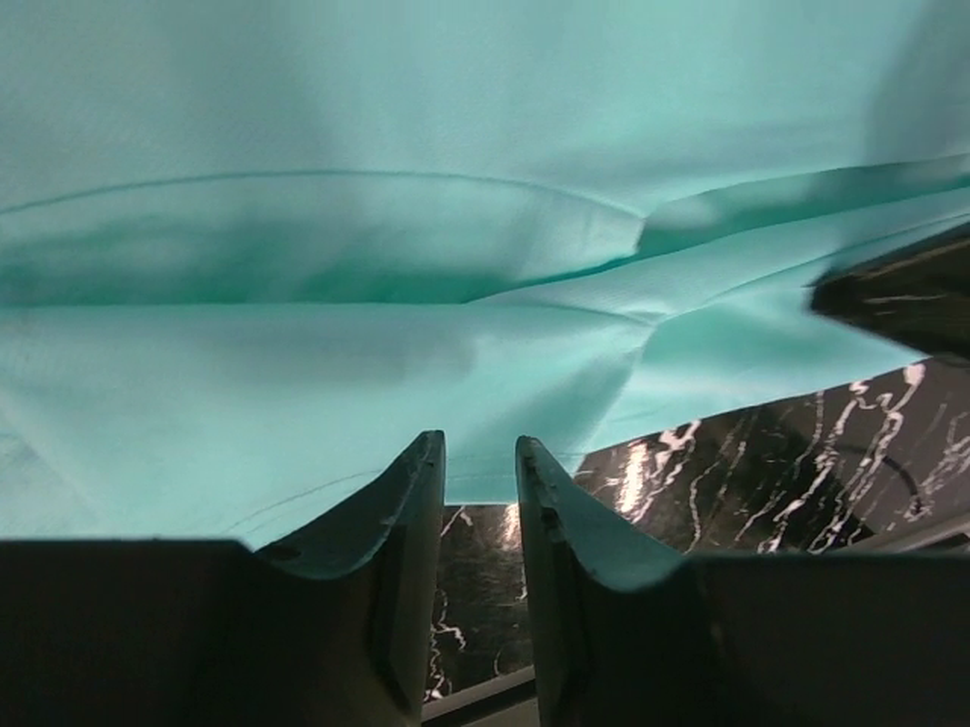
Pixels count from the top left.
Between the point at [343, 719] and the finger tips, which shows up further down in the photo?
the point at [343, 719]

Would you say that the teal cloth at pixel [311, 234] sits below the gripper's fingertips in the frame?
no

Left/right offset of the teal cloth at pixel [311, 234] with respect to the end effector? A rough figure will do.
left by 5 cm

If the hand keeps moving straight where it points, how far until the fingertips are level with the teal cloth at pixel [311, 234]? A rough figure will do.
5 cm

